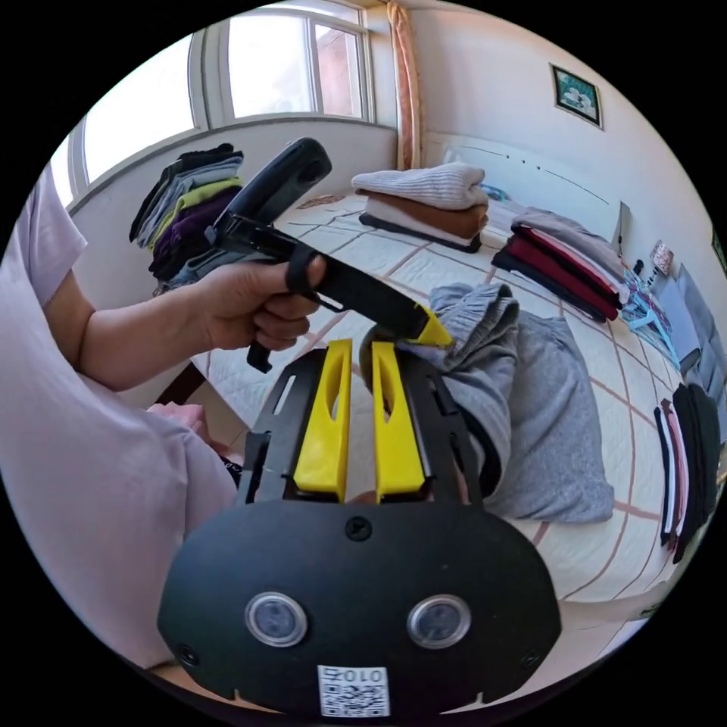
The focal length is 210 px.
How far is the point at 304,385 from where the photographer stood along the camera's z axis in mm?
91

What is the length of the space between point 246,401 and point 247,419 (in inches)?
1.15

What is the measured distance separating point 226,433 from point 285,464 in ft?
3.08

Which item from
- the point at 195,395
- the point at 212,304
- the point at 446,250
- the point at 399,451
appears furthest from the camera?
the point at 195,395

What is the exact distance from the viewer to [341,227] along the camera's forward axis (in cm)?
54.0

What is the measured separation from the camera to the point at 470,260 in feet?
1.35

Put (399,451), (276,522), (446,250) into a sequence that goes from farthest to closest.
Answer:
1. (446,250)
2. (399,451)
3. (276,522)

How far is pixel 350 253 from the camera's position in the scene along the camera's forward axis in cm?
43.4

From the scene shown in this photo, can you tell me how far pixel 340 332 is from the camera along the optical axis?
0.29 meters

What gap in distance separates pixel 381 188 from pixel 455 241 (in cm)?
22.5

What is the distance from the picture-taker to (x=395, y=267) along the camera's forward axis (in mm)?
386

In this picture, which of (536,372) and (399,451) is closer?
(399,451)

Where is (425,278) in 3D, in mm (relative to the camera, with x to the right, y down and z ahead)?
(113, -169, 362)

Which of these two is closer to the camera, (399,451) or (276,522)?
(276,522)

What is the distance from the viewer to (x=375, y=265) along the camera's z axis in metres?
0.39

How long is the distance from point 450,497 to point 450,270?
1.399ft

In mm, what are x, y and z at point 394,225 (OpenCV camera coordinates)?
(80, -384, 485)

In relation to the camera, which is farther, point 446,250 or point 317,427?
point 446,250

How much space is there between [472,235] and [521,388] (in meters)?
0.40

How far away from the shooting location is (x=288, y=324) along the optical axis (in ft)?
0.51

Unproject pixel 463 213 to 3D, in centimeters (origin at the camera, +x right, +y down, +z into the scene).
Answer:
(22.8, -36.2, 38.0)

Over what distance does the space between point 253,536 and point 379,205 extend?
25.00 inches

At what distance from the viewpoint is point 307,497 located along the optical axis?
6.0 cm
